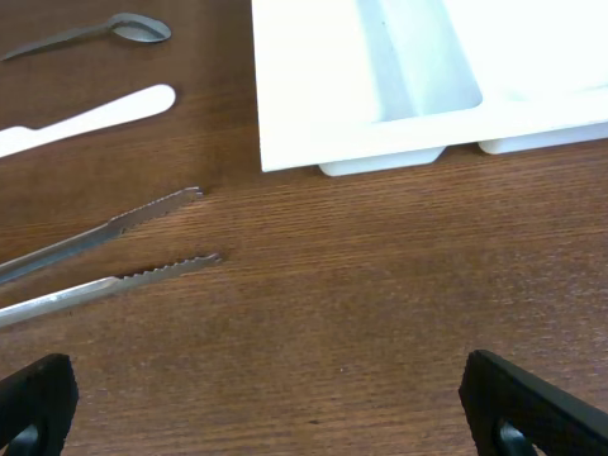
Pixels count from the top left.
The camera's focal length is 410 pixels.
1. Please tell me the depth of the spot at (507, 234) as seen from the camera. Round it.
Roughly 19 centimeters
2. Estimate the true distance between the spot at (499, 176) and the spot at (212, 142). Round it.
Roughly 15 centimeters
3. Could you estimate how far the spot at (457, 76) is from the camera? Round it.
Roughly 20 centimeters
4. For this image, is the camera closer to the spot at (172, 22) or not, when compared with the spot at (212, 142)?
No
